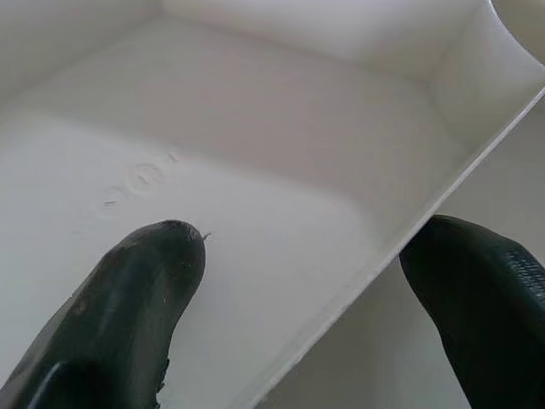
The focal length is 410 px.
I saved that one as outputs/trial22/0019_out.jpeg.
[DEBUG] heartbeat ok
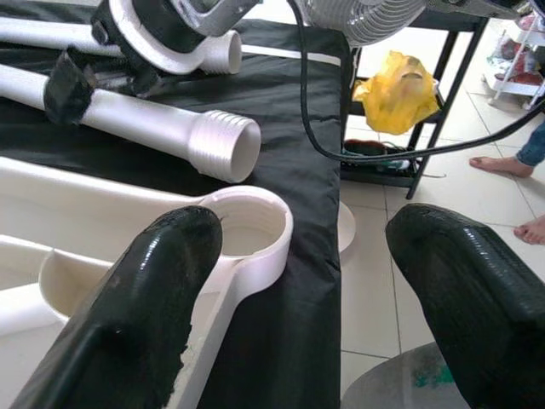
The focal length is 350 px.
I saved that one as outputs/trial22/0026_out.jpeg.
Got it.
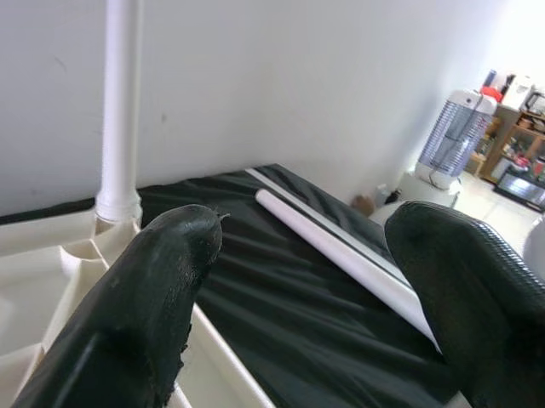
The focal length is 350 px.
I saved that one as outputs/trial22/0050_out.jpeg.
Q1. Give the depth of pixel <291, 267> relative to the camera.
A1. ~51.6cm.

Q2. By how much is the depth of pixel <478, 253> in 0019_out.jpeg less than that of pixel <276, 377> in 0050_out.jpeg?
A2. 27.9cm.

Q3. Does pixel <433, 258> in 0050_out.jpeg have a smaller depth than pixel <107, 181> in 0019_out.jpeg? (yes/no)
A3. Yes.

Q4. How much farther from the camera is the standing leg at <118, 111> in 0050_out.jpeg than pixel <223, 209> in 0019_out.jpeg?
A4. 21.2cm.

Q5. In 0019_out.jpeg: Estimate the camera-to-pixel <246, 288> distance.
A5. ~10.8cm.

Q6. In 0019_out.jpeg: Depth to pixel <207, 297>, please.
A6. ~10.5cm.

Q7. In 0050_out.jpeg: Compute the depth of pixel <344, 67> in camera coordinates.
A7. ~87.6cm.

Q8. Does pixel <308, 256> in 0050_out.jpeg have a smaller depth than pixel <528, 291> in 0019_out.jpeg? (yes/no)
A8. No.

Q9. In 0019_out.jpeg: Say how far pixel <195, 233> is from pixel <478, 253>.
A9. ~6.2cm.

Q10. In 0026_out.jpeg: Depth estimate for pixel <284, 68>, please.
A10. ~48.1cm.

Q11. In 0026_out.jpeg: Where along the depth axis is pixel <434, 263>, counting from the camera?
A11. ~7.9cm.

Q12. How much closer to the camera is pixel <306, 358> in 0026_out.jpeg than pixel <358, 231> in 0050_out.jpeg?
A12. 45.7cm.

